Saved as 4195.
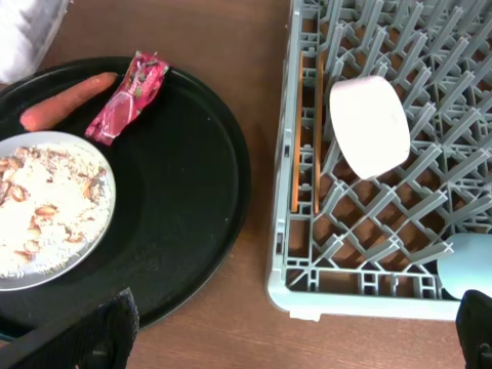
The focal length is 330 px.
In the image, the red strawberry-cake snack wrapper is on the left.
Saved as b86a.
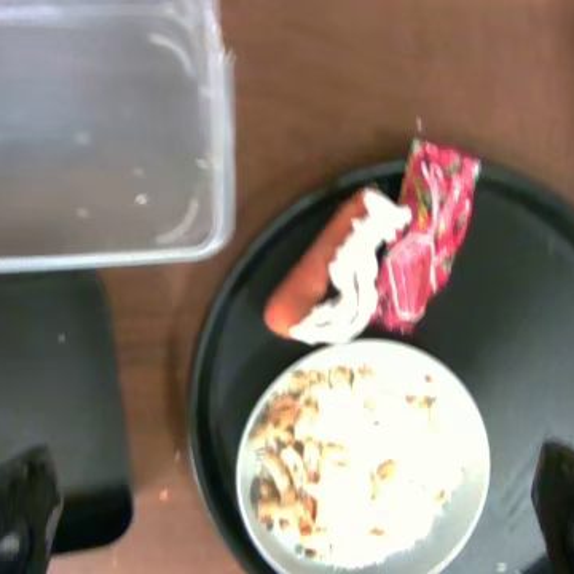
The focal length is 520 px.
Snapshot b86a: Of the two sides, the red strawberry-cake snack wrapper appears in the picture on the right.
